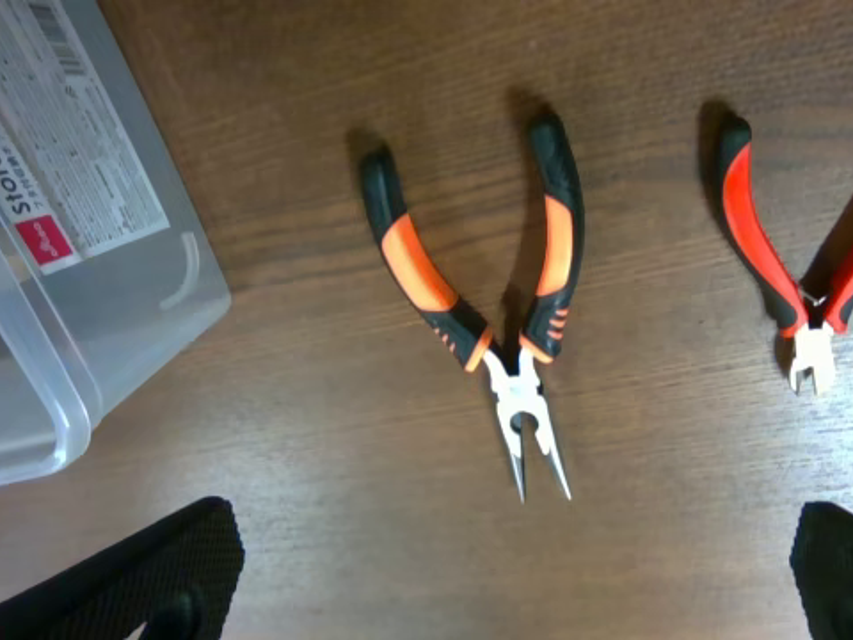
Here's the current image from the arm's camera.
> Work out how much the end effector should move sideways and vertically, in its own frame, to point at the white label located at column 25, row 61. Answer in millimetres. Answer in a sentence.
The sideways and vertical offset from the gripper's axis to the white label located at column 25, row 61 is 146 mm to the left and 70 mm up.
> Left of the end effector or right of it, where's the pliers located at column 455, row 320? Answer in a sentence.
With respect to the fingers, the pliers located at column 455, row 320 is located on the left.
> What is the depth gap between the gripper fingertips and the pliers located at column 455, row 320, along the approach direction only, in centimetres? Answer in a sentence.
Only counting the approach direction, the pliers located at column 455, row 320 is forward of the fingertip plane by 13.0 cm.
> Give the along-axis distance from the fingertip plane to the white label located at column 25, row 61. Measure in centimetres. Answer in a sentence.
Projected onto the approach axis, the distance from the fingertips to the white label located at column 25, row 61 comes to 11.3 cm.
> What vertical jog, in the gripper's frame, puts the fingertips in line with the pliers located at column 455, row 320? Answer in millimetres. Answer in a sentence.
For the arm to point straight at the pliers located at column 455, row 320, its up/down shift in the end effector's frame is 23 mm down.
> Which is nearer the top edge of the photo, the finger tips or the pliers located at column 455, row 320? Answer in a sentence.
The pliers located at column 455, row 320 is nearer the top of the photo than the finger tips.
